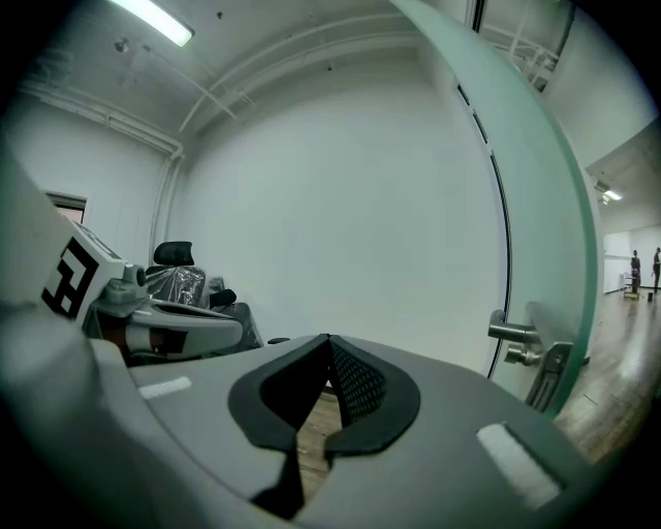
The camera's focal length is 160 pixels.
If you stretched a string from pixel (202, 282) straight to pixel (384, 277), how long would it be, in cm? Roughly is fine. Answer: About 109cm, straight-line.
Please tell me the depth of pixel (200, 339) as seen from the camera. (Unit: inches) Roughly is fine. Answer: Approximately 4in.
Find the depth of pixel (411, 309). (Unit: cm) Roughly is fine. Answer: Estimated at 82cm.
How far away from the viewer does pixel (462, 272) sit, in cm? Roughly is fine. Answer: Roughly 73cm.
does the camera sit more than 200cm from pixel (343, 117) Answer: no
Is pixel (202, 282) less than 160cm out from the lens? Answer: yes
